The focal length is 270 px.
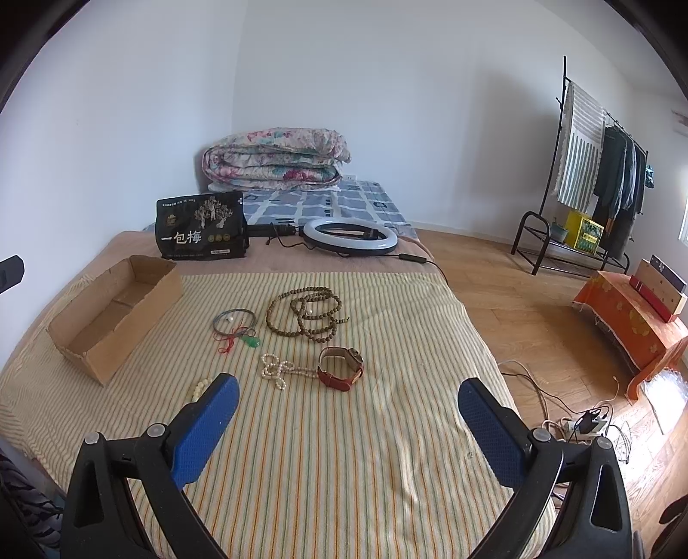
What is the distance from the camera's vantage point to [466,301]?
1.13 meters

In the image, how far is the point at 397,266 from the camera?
0.60 m

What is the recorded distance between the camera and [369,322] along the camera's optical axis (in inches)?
16.70

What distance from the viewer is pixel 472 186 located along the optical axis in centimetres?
166.7

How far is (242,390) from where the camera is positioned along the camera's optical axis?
0.970 ft

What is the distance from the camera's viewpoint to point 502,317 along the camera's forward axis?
1.05m

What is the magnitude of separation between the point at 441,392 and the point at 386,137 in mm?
1671

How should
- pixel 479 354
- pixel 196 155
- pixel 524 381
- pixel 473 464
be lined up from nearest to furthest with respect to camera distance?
1. pixel 473 464
2. pixel 479 354
3. pixel 524 381
4. pixel 196 155

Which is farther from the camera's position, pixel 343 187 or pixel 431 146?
pixel 431 146

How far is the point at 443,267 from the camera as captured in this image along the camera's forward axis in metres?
1.39

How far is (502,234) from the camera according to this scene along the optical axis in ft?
6.15

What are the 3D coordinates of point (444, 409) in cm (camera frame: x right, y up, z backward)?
(12.3, -13.8, -29.7)

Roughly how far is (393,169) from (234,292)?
60.59 inches

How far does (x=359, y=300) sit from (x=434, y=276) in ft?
0.67

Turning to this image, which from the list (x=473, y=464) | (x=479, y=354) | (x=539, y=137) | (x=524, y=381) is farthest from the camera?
(x=539, y=137)

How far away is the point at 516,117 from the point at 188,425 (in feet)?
7.53

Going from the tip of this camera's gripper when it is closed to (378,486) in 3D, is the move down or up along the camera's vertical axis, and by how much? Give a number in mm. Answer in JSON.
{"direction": "down", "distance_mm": 152}

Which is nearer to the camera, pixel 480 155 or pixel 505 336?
pixel 505 336

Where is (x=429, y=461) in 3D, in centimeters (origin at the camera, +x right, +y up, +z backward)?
(9.1, -17.7, -24.1)

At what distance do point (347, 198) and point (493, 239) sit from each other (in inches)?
55.44

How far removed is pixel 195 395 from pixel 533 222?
224.7 centimetres

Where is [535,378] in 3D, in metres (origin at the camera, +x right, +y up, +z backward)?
(0.692, -0.289, -0.759)

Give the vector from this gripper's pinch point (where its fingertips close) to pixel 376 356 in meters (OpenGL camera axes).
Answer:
(0.041, -0.044, -0.239)

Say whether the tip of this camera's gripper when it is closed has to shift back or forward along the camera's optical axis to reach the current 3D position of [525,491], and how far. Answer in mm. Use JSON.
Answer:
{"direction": "back", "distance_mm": 88}

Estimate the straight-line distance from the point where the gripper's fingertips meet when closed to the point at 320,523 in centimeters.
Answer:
17.9

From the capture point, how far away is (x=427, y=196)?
1726mm
